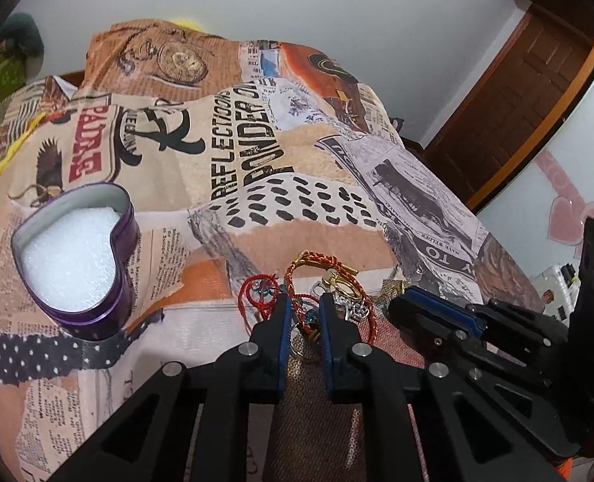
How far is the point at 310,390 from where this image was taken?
0.100 meters

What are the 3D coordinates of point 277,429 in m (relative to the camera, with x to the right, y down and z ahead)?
(-0.009, 0.078, 0.082)

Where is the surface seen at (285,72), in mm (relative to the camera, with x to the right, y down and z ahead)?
(-37, -458, 566)

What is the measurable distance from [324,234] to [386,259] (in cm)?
4.9

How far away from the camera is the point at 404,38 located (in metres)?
1.087

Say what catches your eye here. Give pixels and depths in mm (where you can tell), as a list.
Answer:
- purple heart-shaped tin (78, 262)
- newspaper-print bedspread (265, 160): 217 mm
- wooden door (521, 99)

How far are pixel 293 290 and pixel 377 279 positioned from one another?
0.062 m

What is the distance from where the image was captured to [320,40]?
3.538 feet

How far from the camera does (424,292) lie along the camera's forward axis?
0.139 m

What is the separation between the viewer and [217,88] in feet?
1.440

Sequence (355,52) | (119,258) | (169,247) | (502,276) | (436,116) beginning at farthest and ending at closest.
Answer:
1. (436,116)
2. (355,52)
3. (502,276)
4. (169,247)
5. (119,258)

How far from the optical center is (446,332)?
10.9 centimetres

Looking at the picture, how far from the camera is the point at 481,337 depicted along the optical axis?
108 mm

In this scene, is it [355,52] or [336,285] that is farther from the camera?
[355,52]

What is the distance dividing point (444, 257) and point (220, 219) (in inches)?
7.98

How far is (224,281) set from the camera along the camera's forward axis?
124mm

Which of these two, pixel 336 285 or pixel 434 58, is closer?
pixel 336 285

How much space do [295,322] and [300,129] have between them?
0.218m
